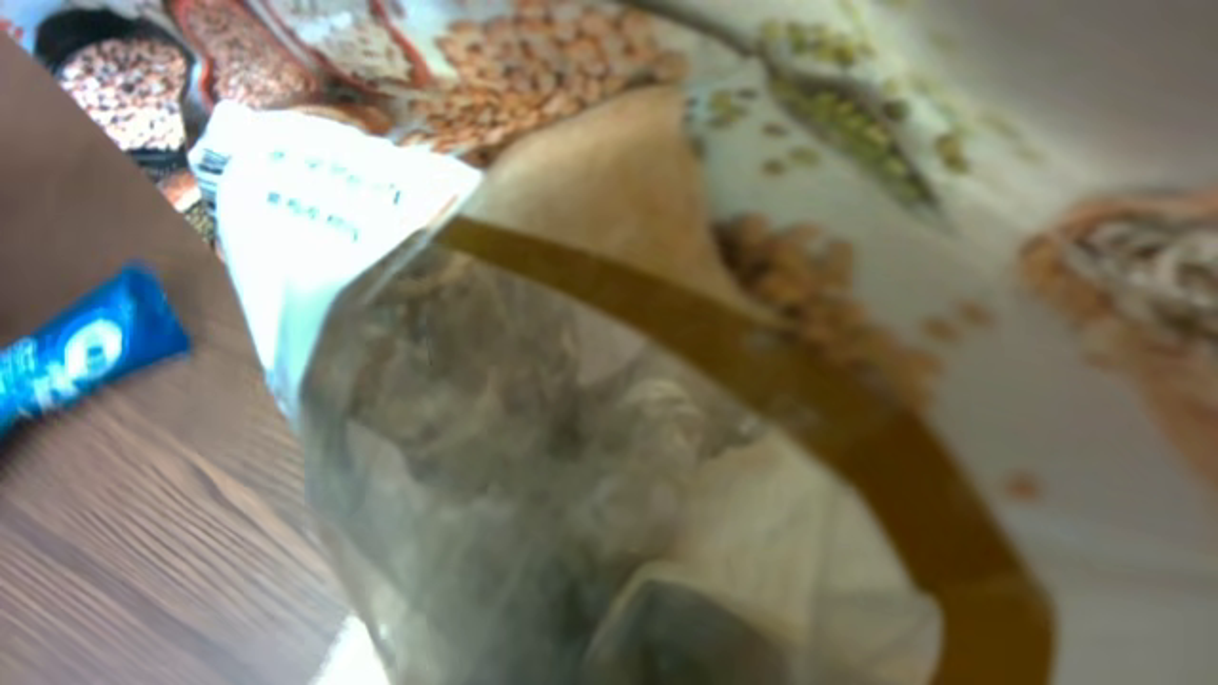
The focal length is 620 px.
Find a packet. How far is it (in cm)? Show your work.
Position in the image: (117, 332)
Opposite edges: (61, 314), (95, 388)
Size in pixels = √((95 - 61)² + (388 - 314)²) = 81 px
True size ≈ 5.0 cm
Distance from the camera = focal length × true size / size in pixels = 620 × 5.0 / 81 = 38.3 cm
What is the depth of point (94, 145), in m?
0.457
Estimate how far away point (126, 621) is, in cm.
34.6
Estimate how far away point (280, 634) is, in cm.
35.7
